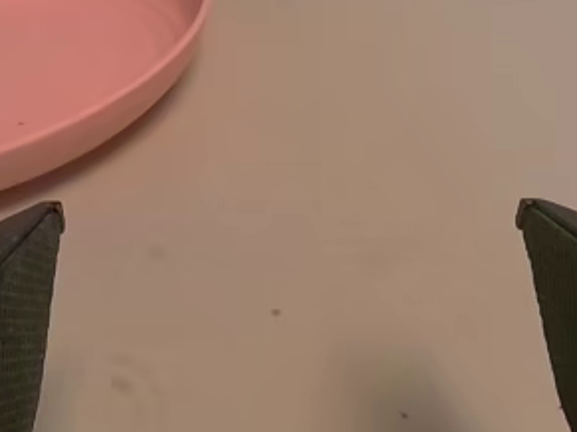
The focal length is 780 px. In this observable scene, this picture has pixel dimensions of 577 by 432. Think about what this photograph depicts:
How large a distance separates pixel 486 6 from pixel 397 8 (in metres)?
0.03

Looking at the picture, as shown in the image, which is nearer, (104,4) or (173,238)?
(173,238)

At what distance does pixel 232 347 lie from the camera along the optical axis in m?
0.18

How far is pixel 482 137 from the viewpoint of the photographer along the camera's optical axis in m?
0.24

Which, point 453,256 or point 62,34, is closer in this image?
point 453,256

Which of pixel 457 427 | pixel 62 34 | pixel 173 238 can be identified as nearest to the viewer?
pixel 457 427

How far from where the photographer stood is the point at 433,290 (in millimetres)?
191

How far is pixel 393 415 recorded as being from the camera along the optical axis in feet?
0.54

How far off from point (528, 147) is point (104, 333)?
13.3 cm

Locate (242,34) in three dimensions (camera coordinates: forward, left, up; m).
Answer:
(0.296, 0.018, 0.069)

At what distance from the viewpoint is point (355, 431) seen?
160mm

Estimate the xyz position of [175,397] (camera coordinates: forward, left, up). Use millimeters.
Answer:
(167, 24, -39)

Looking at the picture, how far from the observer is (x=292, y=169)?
23.0cm

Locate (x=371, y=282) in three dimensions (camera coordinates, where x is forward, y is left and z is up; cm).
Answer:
(19.3, -2.0, -1.6)

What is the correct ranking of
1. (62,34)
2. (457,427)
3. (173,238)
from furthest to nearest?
(62,34), (173,238), (457,427)

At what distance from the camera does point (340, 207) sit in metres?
0.21

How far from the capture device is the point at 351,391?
0.17 m

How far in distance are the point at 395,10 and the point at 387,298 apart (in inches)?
6.07

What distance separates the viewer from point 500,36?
28.5 centimetres

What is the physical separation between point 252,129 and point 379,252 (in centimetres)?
6.7

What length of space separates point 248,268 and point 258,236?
0.01 m

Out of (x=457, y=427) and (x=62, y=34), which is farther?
(x=62, y=34)

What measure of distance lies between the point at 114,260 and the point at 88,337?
0.03 meters
